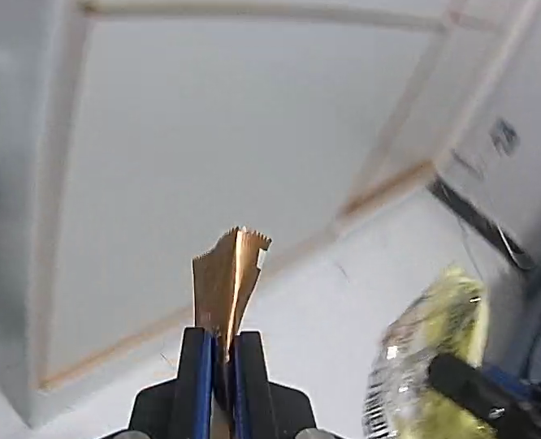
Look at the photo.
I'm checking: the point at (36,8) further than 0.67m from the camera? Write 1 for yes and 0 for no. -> 0
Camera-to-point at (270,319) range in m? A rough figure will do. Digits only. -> 1.12
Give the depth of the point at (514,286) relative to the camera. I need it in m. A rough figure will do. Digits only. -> 1.60
